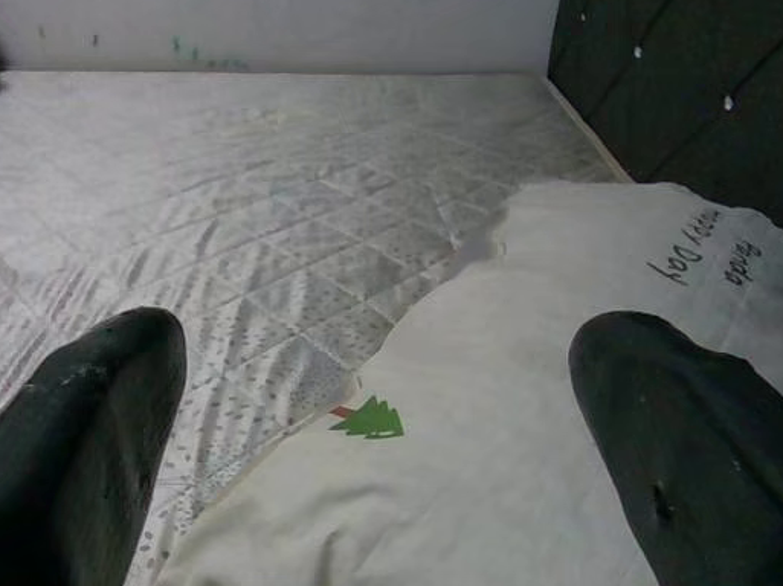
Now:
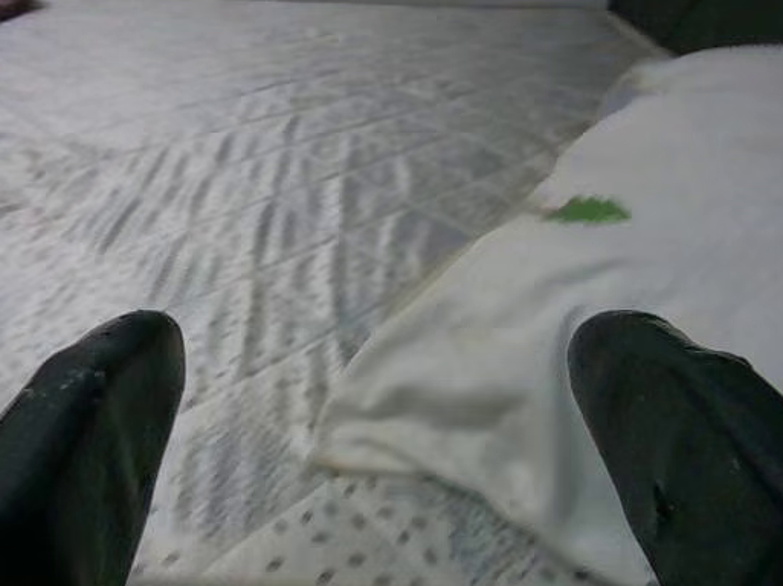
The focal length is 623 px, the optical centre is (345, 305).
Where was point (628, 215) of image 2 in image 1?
[399, 434]
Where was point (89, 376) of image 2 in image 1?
on the gripper
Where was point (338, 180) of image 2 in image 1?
[235, 305]
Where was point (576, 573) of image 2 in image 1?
out of view
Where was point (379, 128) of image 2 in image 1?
[290, 236]
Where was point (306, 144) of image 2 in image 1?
[215, 259]
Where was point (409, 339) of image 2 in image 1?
[218, 535]
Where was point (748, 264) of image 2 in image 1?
[476, 504]
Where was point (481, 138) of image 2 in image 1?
[385, 245]
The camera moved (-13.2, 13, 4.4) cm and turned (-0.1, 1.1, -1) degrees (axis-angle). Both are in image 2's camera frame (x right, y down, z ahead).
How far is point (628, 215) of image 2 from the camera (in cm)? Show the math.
In image 1: (399, 434)
Lens distortion: small
With the camera's turn undone = (399, 434) rotated by (0.1, -1.1, 1) degrees = (385, 433)
Parallax in x = 385 − 628 = -243 px
Pixels from centre = 385 − 345 = 40 px
Depth = (focal length × move right − pixels from centre × move ahead) / parallax = (623 × (-13.2) − 40 × 4.4) / (-243) = (-8223.6 − 176) / (-243) = -8399.6 / (-243) = 34.6 cm
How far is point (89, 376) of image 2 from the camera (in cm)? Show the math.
In image 1: it moves with the camera, so can't triangulate
Estimated depth ≈ 7.2 cm
